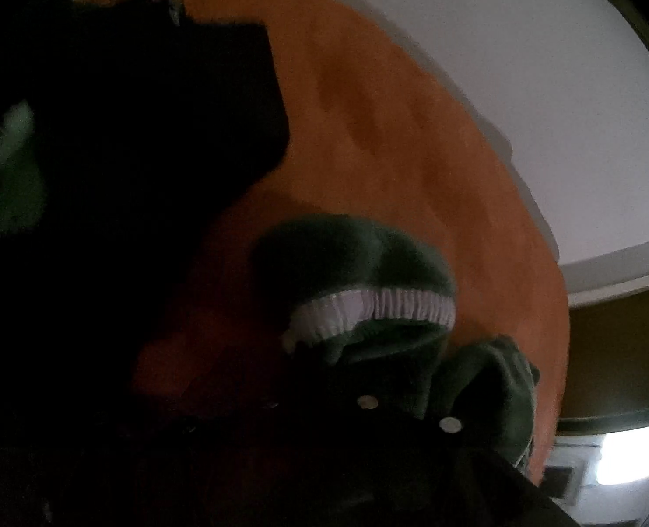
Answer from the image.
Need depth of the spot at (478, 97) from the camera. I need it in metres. 0.511 metres
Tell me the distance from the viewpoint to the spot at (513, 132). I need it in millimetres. 540 millimetres
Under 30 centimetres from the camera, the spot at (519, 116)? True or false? False
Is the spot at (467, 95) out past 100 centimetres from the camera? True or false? False
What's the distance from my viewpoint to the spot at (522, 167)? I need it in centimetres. 60.3 centimetres
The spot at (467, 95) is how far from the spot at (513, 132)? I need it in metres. 0.164 metres
